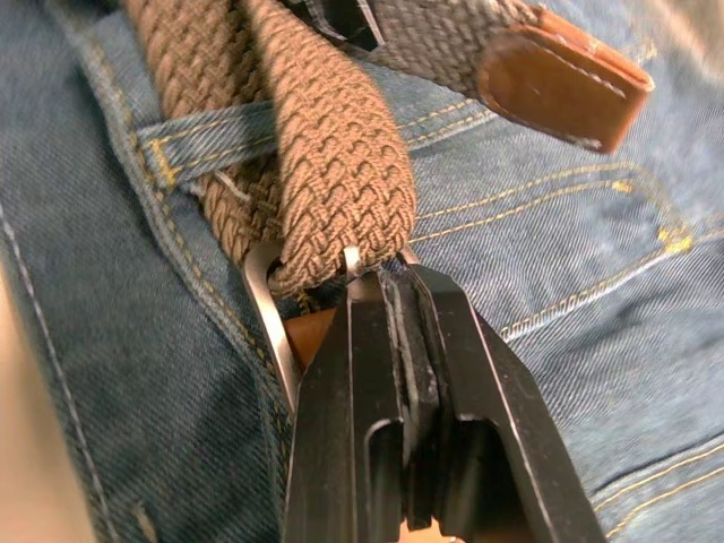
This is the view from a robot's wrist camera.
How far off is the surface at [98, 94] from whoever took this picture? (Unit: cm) 10.5 cm
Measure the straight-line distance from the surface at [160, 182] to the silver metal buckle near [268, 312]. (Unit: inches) 1.6 in
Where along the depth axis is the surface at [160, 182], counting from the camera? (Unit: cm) 10.2 cm
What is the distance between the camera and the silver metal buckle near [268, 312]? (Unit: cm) 9.5 cm
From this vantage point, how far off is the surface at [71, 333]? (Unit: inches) 3.8 in
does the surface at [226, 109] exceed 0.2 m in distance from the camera no
